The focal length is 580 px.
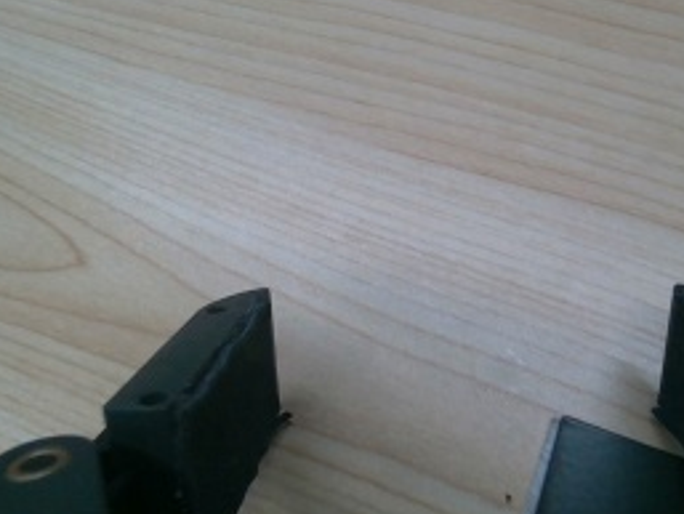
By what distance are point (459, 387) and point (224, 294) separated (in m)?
0.052

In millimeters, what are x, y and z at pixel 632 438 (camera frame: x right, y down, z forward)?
(52, 33, 97)

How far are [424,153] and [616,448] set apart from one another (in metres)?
0.078

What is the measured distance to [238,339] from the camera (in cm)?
7.7

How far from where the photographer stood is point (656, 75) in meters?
0.144

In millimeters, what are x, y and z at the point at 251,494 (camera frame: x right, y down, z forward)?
(-15, 41, 101)

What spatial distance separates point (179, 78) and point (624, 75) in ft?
0.381

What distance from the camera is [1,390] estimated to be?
0.117 meters

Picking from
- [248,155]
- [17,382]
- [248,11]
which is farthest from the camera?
[248,11]

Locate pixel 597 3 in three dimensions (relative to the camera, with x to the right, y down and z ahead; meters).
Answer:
(0.074, -0.073, 0.160)

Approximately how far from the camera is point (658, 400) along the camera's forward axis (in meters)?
0.097

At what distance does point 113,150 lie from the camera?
0.148 meters

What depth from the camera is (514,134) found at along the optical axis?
138 millimetres

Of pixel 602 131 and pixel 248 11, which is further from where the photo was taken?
pixel 248 11

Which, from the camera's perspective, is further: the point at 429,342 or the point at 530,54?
the point at 530,54

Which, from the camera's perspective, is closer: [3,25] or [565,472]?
[565,472]

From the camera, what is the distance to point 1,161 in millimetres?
150

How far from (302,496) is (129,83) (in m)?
0.116

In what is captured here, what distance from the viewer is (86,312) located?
4.89 inches

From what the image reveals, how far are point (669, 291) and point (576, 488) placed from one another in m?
0.047

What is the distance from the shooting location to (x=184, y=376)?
0.068 meters

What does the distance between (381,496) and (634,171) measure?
92 millimetres

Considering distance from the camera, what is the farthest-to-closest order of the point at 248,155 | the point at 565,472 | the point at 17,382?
the point at 248,155, the point at 17,382, the point at 565,472
